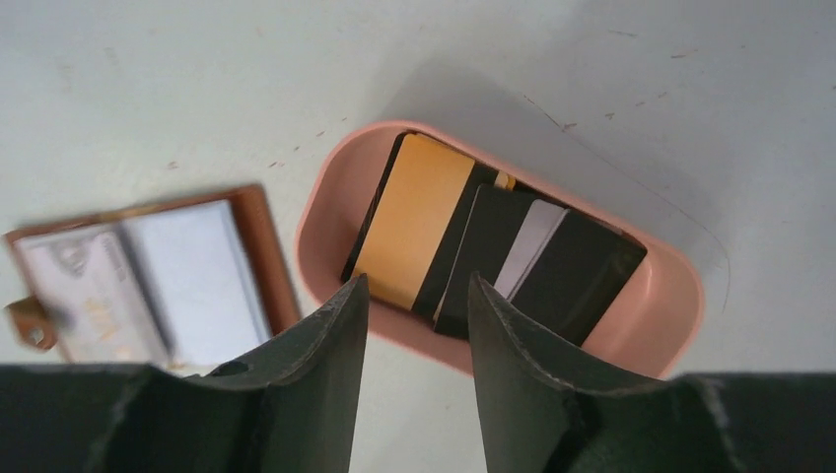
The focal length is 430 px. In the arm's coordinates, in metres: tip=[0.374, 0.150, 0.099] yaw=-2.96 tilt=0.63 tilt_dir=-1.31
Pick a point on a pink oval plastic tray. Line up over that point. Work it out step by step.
Pink oval plastic tray: at (643, 334)
Where the gripper would land: (425, 235)
Offset right in the picture ≈ 0.118 m
Offset up in the picture ≈ -0.055 m
Picture right, in the arm's axes = (cos(yaw), sin(yaw)) = (cos(-2.96), sin(-2.96)) = (-0.984, -0.181)
Picture up, in the arm's axes = (-sin(yaw), cos(yaw)) = (0.181, -0.984)
Move = offset right * picture right + offset up * picture up = 0.118 * (-0.984, -0.181) + (-0.055) * (0.181, -0.984) = (-0.126, 0.033) m
Goal = tip + move = (0.374, 0.150) + (-0.126, 0.033) = (0.248, 0.183) m
Distance to move = sqrt((-0.126)^2 + 0.033^2) = 0.130 m
Already lined up (within 0.02 m)? 0.130 >= 0.02, so no
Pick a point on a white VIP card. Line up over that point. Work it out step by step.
White VIP card: at (88, 293)
Where the gripper would land: (425, 235)
Offset right in the picture ≈ -0.197 m
Offset up in the picture ≈ -0.041 m
Picture right, in the arm's axes = (cos(yaw), sin(yaw)) = (cos(-2.96), sin(-2.96)) = (-0.984, -0.181)
Picture up, in the arm's axes = (-sin(yaw), cos(yaw)) = (0.181, -0.984)
Move = offset right * picture right + offset up * picture up = -0.197 * (-0.984, -0.181) + (-0.041) * (0.181, -0.984) = (0.186, 0.076) m
Goal = tip + move = (0.374, 0.150) + (0.186, 0.076) = (0.560, 0.226) m
Distance to move = sqrt(0.186^2 + 0.076^2) = 0.201 m
Already lined up (within 0.02 m)? 0.201 >= 0.02, so no
